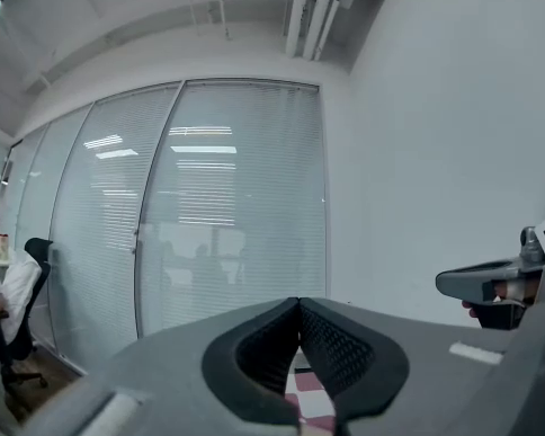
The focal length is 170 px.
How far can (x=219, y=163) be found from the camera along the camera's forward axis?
97.6 cm

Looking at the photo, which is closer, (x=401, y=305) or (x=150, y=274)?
(x=401, y=305)

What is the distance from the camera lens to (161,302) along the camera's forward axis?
82.3 cm

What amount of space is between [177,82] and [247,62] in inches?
23.36

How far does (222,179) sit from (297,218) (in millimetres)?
477

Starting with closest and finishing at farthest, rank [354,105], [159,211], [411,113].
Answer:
1. [411,113]
2. [159,211]
3. [354,105]

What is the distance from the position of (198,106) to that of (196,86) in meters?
0.256

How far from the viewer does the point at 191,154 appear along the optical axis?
99.0 cm

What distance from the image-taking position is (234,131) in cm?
102.1

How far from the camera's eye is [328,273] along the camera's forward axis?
836 millimetres

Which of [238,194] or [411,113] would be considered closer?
[411,113]

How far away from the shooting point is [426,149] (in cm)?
49.2

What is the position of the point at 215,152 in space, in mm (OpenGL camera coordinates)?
(-351, 393, -991)

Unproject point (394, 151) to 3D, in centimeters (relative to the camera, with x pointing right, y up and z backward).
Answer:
(60.4, 34.1, -69.0)

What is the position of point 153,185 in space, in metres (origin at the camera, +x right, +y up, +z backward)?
(-0.731, 0.196, -0.953)

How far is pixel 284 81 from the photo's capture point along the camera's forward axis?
3.616ft

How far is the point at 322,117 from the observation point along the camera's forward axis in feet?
3.385

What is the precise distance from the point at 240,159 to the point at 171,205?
0.476m

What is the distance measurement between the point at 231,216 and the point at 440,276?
885 millimetres

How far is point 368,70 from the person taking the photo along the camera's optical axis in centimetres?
86.0

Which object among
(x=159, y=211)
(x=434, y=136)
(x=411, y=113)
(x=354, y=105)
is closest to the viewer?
(x=434, y=136)

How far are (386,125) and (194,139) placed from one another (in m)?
1.156
